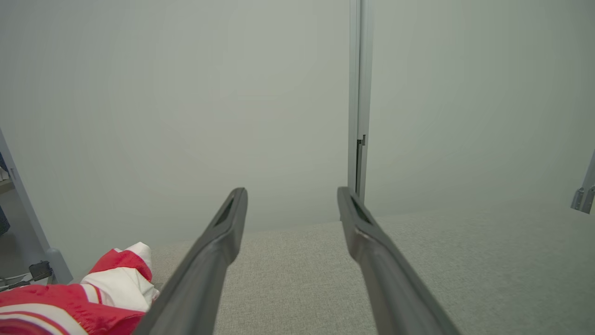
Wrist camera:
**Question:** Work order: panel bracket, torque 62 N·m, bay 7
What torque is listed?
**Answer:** 62 N·m

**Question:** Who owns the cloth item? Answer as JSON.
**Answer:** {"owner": null, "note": "can't tell from the photo"}

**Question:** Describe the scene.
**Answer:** Two dark grey gripper fingers reach over a light, speckled grey-beige surface. Behind it are pale, plain panels with a vertical metal post between them. A red and white fabric item lies at the lower left.

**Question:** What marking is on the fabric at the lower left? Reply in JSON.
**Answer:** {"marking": "stripes"}

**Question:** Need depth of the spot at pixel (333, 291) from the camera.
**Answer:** About 0.296 m

